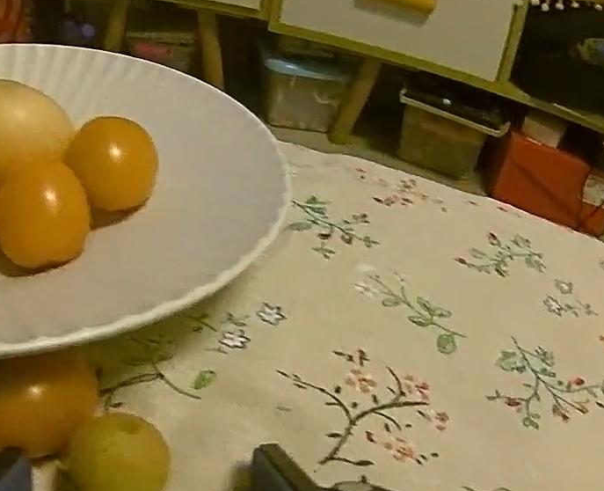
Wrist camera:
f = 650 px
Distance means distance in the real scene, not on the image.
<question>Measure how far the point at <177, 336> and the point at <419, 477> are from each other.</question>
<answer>About 8.7 cm</answer>
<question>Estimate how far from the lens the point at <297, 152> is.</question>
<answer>About 33.7 cm</answer>
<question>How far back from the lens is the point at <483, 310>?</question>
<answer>About 25.2 cm</answer>
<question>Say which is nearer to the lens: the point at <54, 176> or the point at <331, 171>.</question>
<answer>The point at <54, 176></answer>
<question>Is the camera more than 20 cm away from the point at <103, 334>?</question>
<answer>No</answer>
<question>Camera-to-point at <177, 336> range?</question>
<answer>About 20.3 cm</answer>
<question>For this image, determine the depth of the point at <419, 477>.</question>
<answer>About 17.5 cm</answer>
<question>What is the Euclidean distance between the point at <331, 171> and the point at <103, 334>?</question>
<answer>About 19.6 cm</answer>
